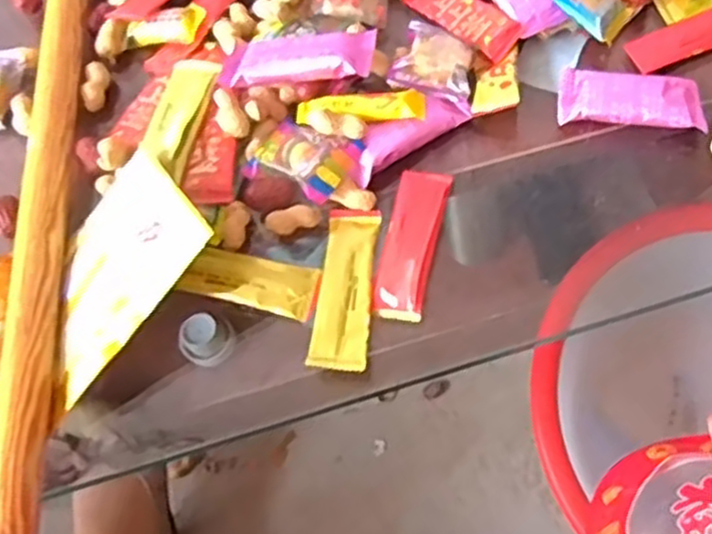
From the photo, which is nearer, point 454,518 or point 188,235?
point 188,235

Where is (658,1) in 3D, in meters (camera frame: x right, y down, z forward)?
(0.227, -0.200, 0.510)

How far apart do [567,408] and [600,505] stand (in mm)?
240

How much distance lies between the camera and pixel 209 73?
0.51m

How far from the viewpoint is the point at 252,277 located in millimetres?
458

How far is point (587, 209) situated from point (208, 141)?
50.1 centimetres

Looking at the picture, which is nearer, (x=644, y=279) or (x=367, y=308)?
(x=367, y=308)

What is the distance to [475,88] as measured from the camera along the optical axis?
0.49 meters

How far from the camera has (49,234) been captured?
18.98 inches

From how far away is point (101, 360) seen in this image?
440 millimetres

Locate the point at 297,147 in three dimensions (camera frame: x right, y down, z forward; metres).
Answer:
(-0.034, -0.077, 0.479)

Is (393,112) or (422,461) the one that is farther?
(422,461)

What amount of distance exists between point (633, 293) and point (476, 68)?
0.27 metres

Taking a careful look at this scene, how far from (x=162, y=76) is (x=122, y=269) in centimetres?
16.6

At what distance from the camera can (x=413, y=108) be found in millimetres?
474

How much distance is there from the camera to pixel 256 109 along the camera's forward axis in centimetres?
49.1

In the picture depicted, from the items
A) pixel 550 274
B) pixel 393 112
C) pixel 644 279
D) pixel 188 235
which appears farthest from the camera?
pixel 550 274

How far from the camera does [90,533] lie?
774 mm

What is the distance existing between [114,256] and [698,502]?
0.36 m

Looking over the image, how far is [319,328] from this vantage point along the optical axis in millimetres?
436

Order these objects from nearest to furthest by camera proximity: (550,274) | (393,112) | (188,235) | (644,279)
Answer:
(188,235)
(393,112)
(644,279)
(550,274)

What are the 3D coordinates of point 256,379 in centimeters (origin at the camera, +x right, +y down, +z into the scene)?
(-10.1, 12.2, 84.6)

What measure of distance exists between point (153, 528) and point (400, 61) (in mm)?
575
